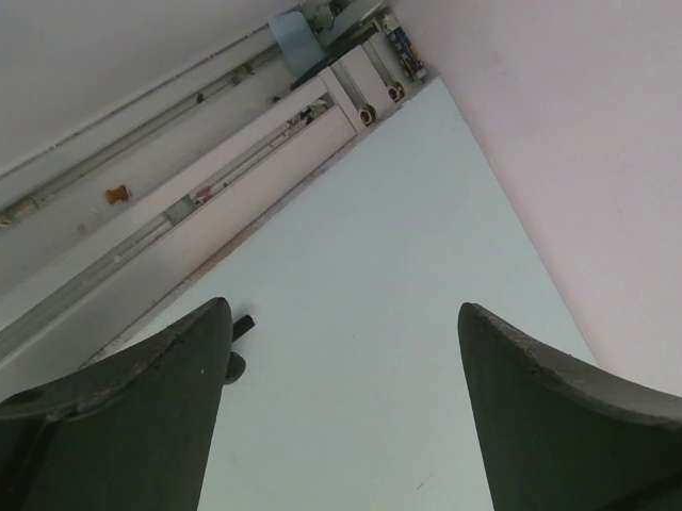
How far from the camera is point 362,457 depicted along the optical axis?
0.754 feet

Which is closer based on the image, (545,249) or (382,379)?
(382,379)

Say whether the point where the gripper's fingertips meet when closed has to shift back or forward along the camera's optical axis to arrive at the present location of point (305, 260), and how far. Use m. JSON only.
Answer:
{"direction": "forward", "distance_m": 0.071}

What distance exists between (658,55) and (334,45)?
17.3 cm

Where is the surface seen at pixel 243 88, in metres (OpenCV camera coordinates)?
(-0.055, -0.094, 0.259)

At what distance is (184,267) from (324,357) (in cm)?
7.7

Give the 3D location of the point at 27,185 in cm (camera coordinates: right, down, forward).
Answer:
(-13.9, -3.1, 20.3)

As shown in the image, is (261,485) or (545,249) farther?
(545,249)

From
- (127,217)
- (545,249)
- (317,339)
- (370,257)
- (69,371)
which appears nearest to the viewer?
(69,371)

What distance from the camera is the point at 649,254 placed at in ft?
0.88

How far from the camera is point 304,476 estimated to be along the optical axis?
0.21m

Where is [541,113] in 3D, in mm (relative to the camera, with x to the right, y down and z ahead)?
(113, -80, 256)

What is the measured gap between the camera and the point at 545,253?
321 mm

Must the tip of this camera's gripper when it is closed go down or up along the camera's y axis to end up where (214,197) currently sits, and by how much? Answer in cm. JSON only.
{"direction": "up", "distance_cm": 4.6}

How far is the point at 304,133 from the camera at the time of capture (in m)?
0.25

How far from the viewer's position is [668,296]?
279mm

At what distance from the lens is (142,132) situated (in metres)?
0.23

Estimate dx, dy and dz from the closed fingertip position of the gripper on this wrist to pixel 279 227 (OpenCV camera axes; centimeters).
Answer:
(-2.8, -3.1, 6.5)

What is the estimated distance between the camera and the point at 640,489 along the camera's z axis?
2.29 inches

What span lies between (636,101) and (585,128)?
2.8cm

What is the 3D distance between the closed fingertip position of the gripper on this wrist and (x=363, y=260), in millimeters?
92

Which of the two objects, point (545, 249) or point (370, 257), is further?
point (545, 249)

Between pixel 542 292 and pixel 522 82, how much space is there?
0.485 ft

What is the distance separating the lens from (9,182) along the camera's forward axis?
19.9 centimetres

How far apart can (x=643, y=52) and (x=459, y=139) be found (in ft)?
0.34

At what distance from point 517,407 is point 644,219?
0.719 feet

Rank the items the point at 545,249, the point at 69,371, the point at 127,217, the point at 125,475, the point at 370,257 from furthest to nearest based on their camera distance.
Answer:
the point at 545,249, the point at 370,257, the point at 127,217, the point at 69,371, the point at 125,475
